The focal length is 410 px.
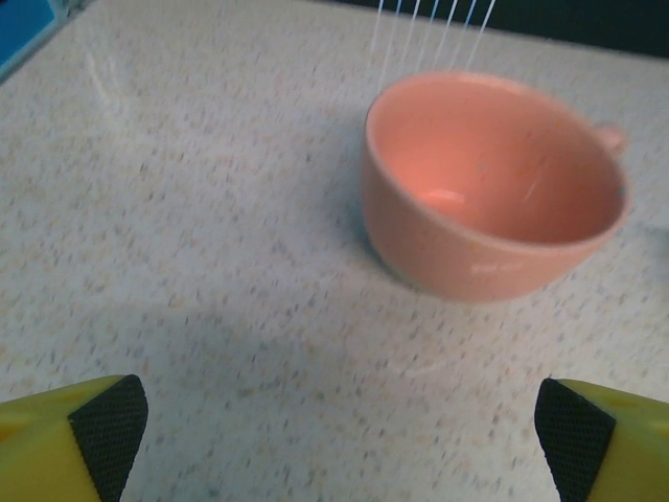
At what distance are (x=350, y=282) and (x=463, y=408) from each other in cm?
8.1

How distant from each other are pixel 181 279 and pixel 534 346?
184 millimetres

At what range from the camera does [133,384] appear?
0.089 meters

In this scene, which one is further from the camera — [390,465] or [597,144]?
[597,144]

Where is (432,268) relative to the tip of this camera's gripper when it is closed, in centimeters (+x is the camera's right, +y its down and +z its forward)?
(3.9, -2.7, 7.7)

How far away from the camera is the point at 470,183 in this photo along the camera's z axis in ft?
0.768

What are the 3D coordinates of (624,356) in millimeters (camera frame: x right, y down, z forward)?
(152, 55, 211)

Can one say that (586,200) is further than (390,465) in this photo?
Yes

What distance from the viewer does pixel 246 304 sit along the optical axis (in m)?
0.203

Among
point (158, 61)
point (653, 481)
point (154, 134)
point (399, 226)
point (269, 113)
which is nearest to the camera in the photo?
point (653, 481)

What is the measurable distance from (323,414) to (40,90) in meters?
0.293

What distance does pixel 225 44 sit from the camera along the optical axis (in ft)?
1.141

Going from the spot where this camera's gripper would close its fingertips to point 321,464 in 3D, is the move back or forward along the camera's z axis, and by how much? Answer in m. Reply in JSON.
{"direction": "forward", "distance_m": 0.071}

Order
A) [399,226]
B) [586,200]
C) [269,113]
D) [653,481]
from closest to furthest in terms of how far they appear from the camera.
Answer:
1. [653,481]
2. [399,226]
3. [586,200]
4. [269,113]

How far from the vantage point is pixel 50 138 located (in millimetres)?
256

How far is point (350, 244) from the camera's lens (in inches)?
9.20

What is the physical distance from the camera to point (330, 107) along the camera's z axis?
0.311 meters

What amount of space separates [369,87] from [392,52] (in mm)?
67

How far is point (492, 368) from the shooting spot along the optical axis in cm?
19.8

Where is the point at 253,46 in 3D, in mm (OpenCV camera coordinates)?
(-70, -177, 351)

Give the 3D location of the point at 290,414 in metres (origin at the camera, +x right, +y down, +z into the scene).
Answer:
(-0.019, 0.070, 0.174)

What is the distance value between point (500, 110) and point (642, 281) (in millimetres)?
138

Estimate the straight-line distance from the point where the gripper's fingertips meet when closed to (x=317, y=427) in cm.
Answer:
9.0

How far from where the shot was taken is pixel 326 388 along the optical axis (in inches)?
7.20

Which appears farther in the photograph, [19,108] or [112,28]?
[112,28]

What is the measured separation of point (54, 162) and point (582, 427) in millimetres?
288

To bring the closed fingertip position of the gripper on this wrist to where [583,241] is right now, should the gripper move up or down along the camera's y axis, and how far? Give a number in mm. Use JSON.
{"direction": "up", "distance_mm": 38}
